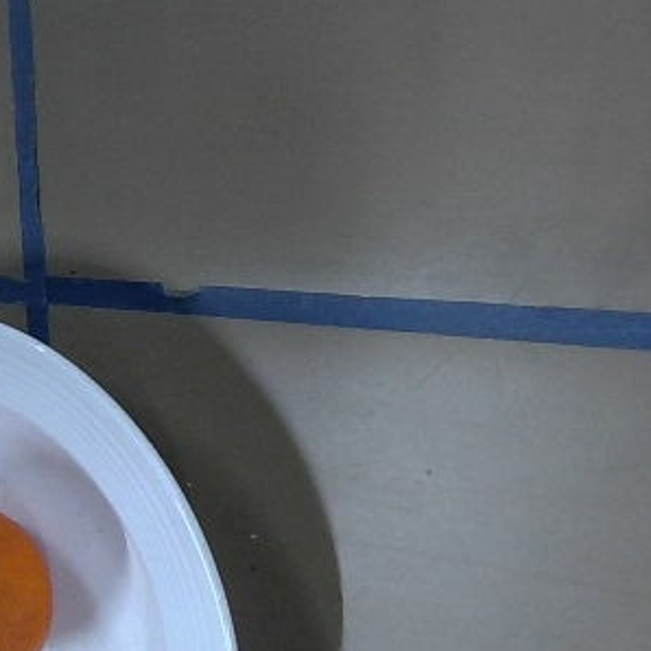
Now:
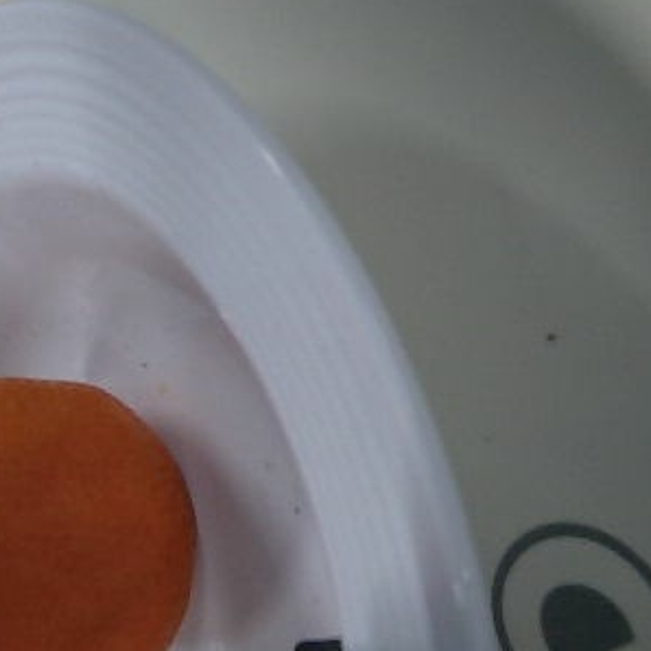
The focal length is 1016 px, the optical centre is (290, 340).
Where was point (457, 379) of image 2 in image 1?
out of view
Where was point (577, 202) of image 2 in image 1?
out of view
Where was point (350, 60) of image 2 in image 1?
out of view
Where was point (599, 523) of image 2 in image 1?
out of view
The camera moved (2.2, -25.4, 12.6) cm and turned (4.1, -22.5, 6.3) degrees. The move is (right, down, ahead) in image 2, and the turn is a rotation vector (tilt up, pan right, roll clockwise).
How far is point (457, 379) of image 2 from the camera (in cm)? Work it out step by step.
In image 1: out of view, so can't triangulate
Depth ≈ 16.8 cm
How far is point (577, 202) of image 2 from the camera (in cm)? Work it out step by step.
In image 1: out of view, so can't triangulate
Depth ≈ 14.6 cm
